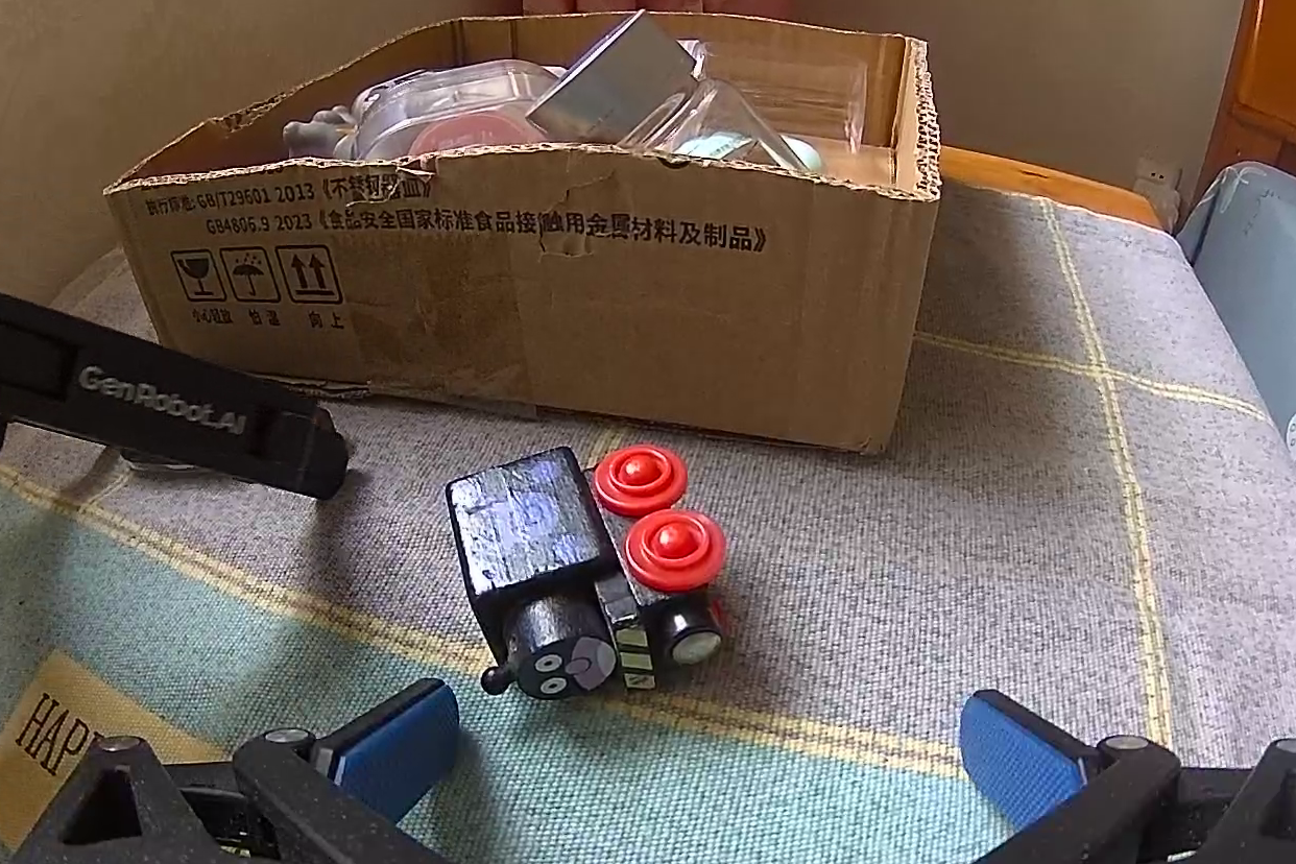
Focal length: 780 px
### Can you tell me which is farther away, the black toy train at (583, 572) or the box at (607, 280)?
The box lies farther out.

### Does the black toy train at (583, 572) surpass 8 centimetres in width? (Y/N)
N

